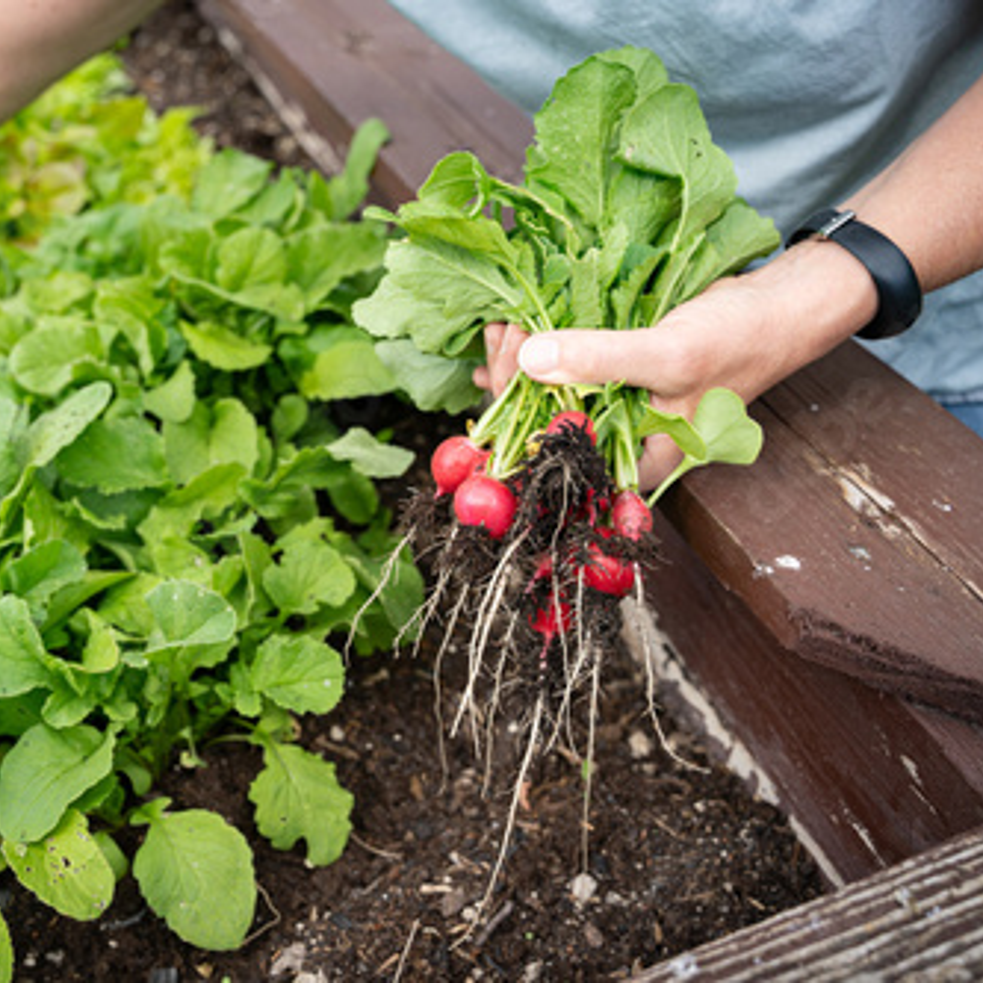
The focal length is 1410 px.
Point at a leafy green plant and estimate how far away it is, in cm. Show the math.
Location: (556, 444)
Endpoints: (491, 881), (609, 54)
Size in the image = √((609 − 491)² + (881 − 54)²) = 835 px
Real size ≈ 37.1 cm
Distance = focal length × real size / size in the image = 1410 × 37.1 / 835 = 62.6 cm
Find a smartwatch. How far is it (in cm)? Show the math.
Location: (875, 264)
Endpoints: (822, 211), (913, 323)
Size in the image = √((913 − 822)² + (323 − 211)²) = 144 px
Real size ≈ 6.2 cm
Distance = focal length × real size / size in the image = 1410 × 6.2 / 144 = 60.7 cm
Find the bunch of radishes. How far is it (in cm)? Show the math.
Location: (565, 544)
Endpoints: (459, 435), (630, 591)
Size in the image = √((630 − 459)² + (591 − 435)²) = 231 px
Real size ≈ 9.9 cm
Distance = focal length × real size / size in the image = 1410 × 9.9 / 231 = 60.4 cm
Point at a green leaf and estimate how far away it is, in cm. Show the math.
Location: (583, 134)
Endpoints: (583, 219), (597, 60)
Size in the image = √((597 − 583)² + (219 − 60)²) = 160 px
Real size ≈ 7.2 cm
Distance = focal length × real size / size in the image = 1410 × 7.2 / 160 = 63.5 cm
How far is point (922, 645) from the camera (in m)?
0.552
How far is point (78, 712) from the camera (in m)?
0.653
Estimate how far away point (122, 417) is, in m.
0.764
